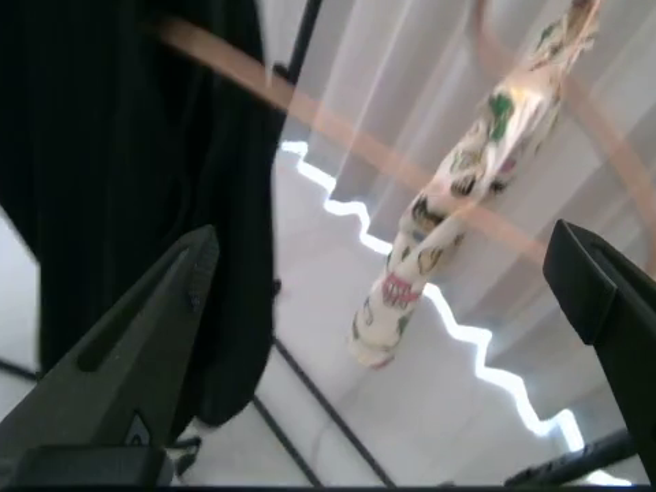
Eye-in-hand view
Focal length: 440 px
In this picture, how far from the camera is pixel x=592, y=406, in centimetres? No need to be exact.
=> approx. 120 cm
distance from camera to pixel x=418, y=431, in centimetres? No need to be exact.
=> approx. 118 cm
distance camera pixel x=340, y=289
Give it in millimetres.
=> approx. 1405 mm
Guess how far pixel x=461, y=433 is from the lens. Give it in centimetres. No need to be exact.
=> approx. 121 cm
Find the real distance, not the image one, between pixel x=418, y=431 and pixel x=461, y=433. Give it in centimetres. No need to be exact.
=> approx. 13 cm
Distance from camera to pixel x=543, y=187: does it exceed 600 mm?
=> yes
